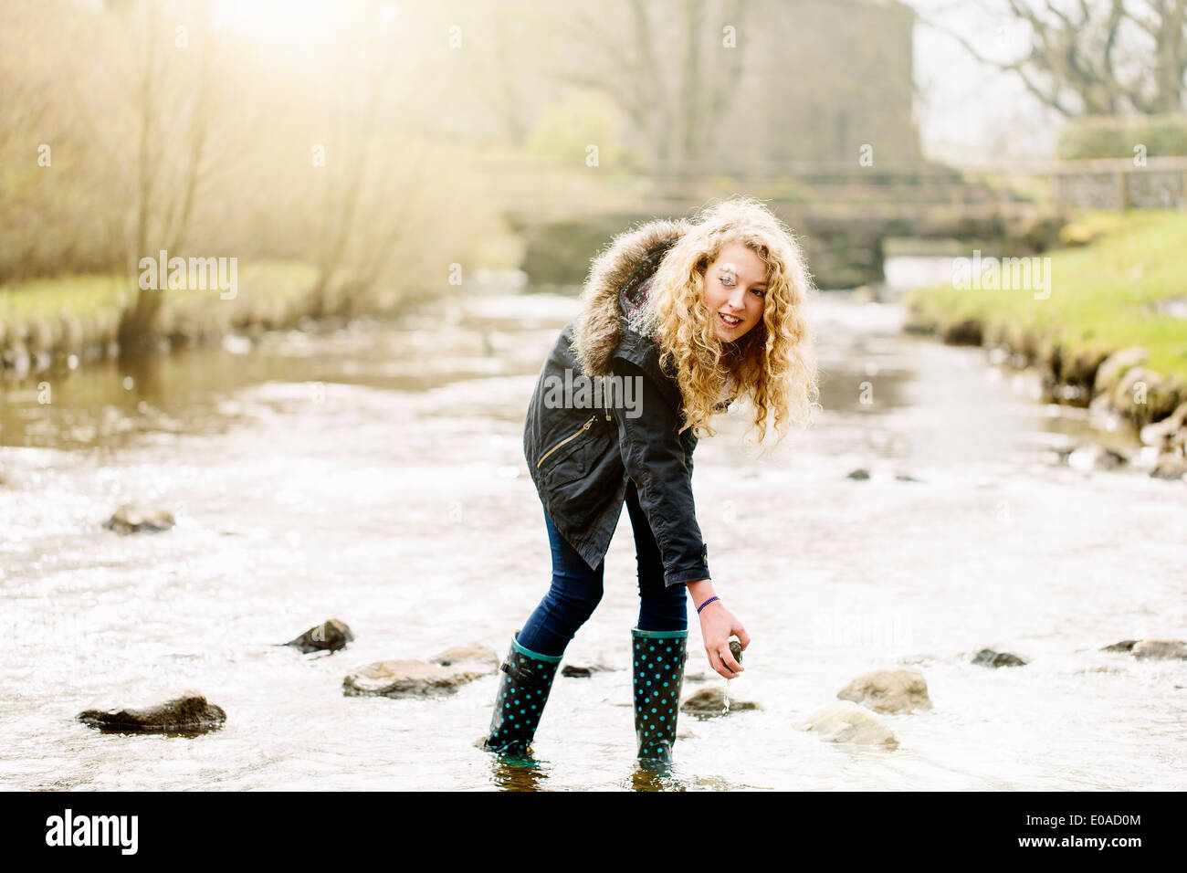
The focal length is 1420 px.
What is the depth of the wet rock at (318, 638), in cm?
540.6
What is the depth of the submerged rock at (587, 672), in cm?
521.1
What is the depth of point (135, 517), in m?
7.430
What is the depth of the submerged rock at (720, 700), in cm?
479.3
